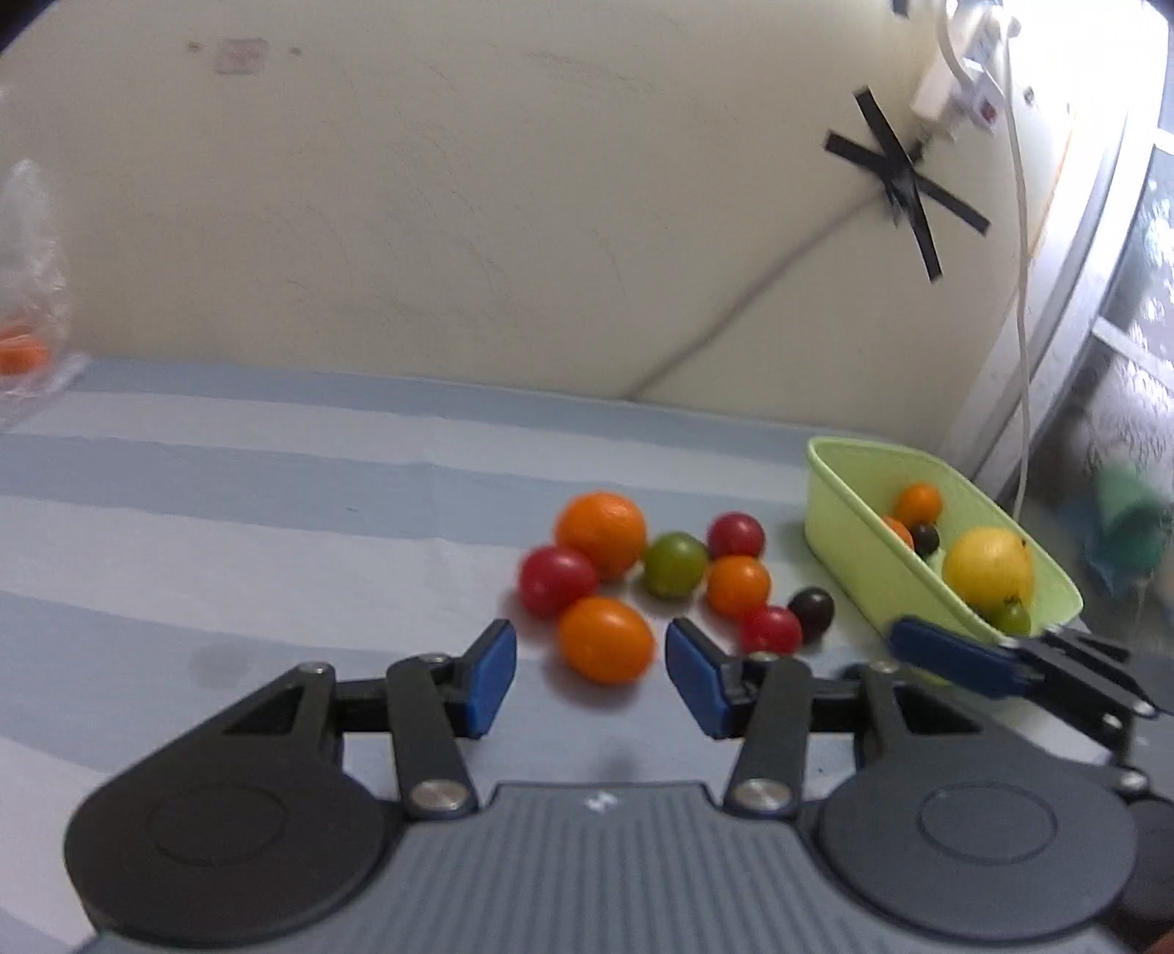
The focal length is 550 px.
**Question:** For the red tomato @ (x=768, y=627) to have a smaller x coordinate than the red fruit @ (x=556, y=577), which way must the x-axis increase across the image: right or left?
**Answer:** left

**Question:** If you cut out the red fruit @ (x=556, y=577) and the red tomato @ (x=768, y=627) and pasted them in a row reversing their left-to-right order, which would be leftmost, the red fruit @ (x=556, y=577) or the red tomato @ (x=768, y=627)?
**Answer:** the red tomato

